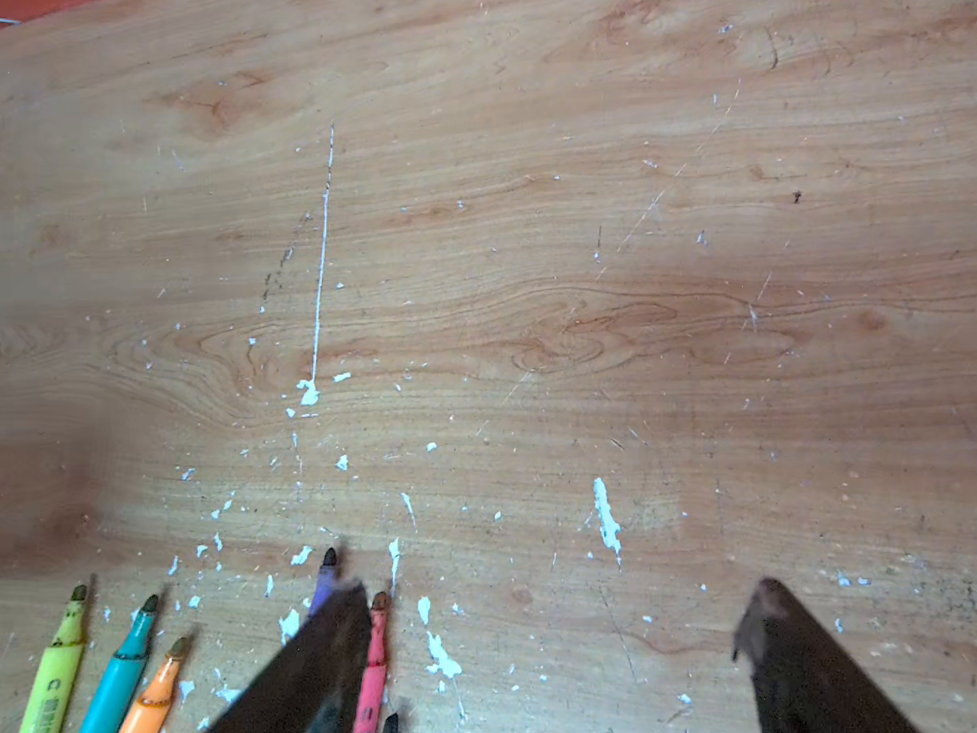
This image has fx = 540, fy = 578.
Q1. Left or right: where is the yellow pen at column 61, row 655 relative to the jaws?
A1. left

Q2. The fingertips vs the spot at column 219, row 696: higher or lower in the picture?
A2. higher

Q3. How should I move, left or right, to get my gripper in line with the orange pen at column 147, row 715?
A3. left

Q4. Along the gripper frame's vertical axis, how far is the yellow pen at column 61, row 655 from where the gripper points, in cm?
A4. down 19.0

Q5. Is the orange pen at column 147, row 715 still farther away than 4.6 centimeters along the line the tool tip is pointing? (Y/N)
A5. Y

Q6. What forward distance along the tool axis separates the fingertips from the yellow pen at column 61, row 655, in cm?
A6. 11.2

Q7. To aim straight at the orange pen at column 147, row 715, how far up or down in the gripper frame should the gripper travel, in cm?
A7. down 18.5

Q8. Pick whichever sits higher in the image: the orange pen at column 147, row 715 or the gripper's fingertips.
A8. the gripper's fingertips

